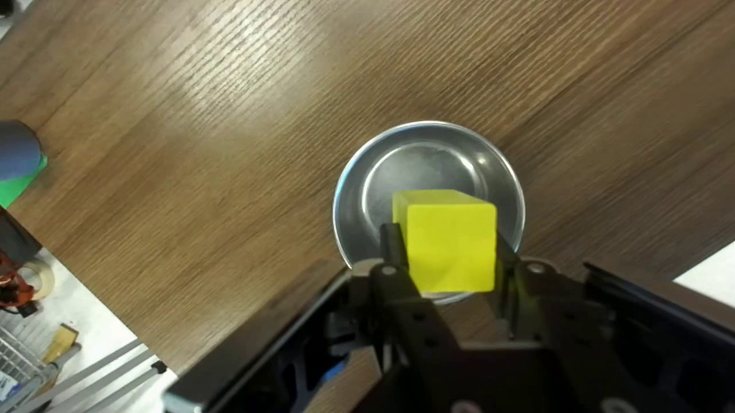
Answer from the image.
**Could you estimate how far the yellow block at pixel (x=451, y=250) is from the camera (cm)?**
14.9 centimeters.

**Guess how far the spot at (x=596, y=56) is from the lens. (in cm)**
28.3 centimeters.

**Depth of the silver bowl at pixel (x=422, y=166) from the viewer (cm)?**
30.2 centimeters.

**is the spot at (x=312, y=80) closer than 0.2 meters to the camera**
No.

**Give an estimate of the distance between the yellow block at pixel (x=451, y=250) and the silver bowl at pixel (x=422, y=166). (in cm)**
15.9 centimeters.

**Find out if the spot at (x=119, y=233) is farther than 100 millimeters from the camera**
Yes.

